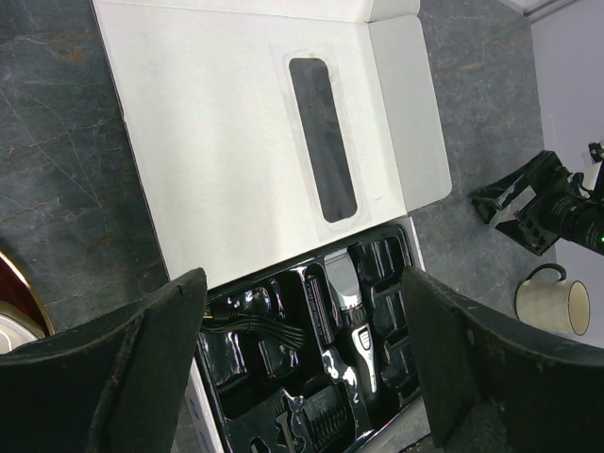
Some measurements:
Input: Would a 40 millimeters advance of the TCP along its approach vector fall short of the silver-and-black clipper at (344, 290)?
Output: Yes
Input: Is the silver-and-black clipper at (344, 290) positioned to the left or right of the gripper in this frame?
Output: Right
